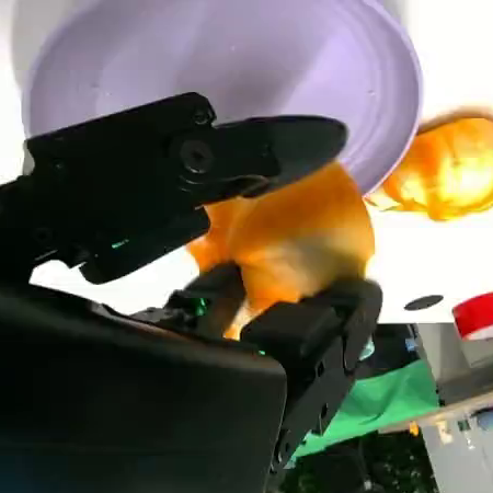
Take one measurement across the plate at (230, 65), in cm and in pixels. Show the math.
Physical size ~ 18.2 cm
Edge pixels: (23, 96), (421, 96)
Apparent size = 421 - 23 = 398 px
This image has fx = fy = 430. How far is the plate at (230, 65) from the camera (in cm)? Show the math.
Depth = focal length * physical size / apparent size = 430 * 18.2 / 398 = 19.7 cm
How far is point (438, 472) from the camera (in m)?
2.599
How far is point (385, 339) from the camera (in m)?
1.110
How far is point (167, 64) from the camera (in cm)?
19.9
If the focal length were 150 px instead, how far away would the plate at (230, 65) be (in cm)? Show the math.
Depth = focal length * physical size / apparent size = 150 * 18.2 / 398 = 6.9 cm
